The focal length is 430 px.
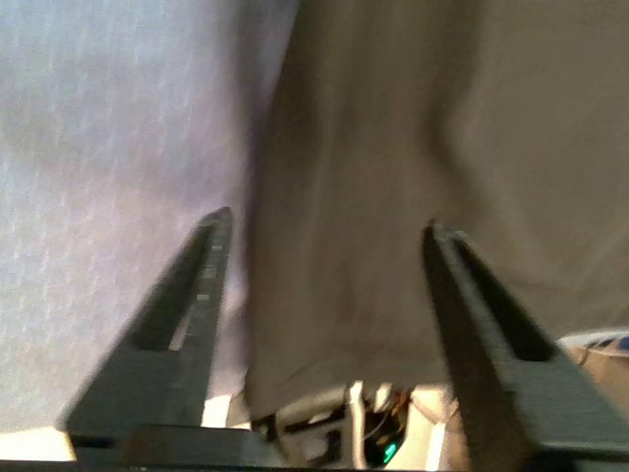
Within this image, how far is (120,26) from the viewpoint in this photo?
10.9 centimetres

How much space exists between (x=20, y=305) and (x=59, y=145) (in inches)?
2.40

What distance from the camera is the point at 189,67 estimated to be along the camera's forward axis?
123 millimetres

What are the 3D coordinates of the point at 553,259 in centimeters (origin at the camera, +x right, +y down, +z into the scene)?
(14.3, 1.4, 26.2)

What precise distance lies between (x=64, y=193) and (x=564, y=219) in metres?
0.257

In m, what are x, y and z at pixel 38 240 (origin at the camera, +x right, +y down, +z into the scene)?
(-0.090, 0.002, 0.135)

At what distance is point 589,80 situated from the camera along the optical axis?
21.9 cm

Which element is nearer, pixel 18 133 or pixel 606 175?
pixel 18 133

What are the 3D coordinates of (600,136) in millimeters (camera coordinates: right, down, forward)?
(157, -55, 242)

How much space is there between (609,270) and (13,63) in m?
0.347

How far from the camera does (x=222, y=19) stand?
12.4 centimetres

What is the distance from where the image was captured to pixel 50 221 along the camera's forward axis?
0.437 ft

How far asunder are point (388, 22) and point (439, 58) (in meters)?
0.028

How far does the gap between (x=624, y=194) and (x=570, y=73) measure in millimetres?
104

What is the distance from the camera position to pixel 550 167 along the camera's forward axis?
23.5 cm

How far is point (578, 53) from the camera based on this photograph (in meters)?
0.205

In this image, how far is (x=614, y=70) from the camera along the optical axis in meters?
0.223

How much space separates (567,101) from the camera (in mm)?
220
